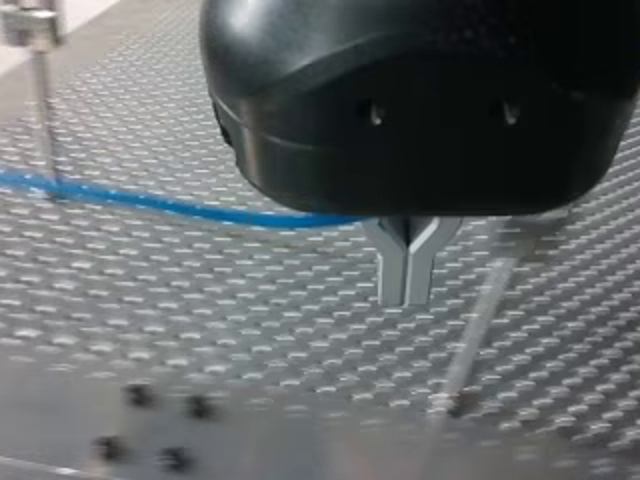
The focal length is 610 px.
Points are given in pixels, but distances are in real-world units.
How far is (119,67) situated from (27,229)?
27.6 cm

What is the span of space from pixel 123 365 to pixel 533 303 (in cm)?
25.7

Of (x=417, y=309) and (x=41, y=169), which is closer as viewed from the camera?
(x=417, y=309)

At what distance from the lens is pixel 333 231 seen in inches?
17.26

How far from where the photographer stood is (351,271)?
0.403 metres

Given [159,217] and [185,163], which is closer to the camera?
[159,217]

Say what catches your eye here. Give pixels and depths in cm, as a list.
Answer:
- post (45, 111): 39.8 cm
- clip (25, 23): 35.8 cm

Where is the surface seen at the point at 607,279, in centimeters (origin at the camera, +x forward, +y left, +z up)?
(43.1, -20.8, -2.8)

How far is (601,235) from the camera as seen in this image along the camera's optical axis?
1.563 feet

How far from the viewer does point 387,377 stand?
332 millimetres

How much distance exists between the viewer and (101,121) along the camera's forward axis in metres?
0.528

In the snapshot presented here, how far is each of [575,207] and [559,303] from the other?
139 millimetres

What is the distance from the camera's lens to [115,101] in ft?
1.840

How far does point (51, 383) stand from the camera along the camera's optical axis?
306 millimetres

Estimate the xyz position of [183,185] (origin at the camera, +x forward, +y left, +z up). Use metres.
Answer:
(0.463, 0.102, 0.041)

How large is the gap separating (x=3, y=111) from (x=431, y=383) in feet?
1.365

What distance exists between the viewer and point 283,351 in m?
0.339
